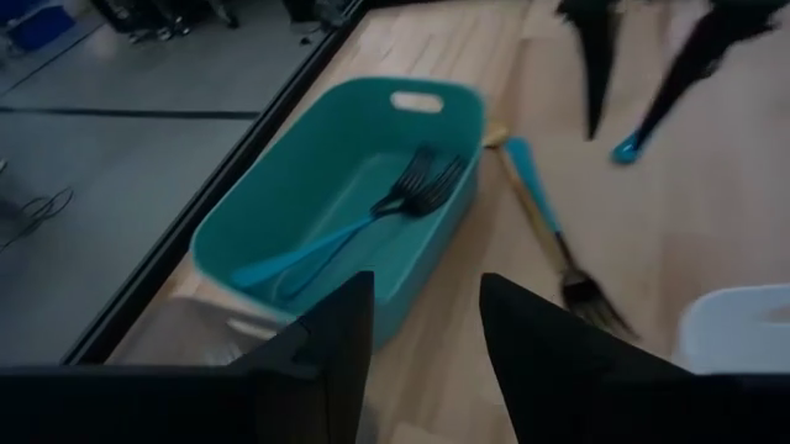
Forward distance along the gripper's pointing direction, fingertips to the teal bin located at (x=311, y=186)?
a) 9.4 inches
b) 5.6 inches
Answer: a) 9.4 inches
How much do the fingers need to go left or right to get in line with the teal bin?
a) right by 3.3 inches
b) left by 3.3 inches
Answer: b) left by 3.3 inches
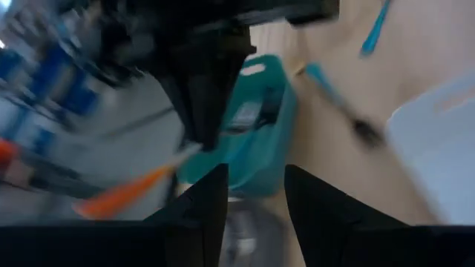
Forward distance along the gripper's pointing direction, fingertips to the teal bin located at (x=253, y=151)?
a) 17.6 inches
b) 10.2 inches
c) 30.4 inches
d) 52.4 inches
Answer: b) 10.2 inches
